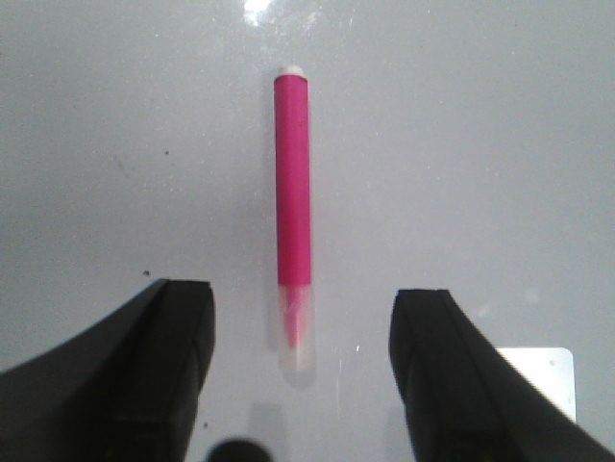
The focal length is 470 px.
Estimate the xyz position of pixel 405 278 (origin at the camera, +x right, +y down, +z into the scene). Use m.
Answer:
(0.045, 0.032, 0.220)

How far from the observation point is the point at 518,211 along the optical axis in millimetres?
223

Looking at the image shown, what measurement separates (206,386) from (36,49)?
0.181 m

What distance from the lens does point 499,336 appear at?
0.714 feet

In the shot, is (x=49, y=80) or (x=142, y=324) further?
(x=49, y=80)

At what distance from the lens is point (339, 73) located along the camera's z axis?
0.229 meters

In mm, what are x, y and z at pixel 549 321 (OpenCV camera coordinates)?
(111, 52, 218)

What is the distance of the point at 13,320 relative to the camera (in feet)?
0.719

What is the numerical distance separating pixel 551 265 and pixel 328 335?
0.356ft

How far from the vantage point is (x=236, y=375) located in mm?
217

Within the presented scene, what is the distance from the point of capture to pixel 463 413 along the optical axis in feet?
0.240

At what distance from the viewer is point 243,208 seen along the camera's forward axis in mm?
223

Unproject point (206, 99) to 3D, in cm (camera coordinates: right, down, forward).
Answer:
(-4.9, -5.3, 22.8)

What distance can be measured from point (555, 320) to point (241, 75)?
187 mm

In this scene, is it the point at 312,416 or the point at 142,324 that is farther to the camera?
the point at 312,416

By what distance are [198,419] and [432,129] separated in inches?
6.80

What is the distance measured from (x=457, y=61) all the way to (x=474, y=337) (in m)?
0.172

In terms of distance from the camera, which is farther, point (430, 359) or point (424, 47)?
point (424, 47)

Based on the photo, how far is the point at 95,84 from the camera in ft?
0.752

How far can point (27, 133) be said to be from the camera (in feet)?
0.746

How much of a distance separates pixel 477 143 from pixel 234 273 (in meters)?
0.130
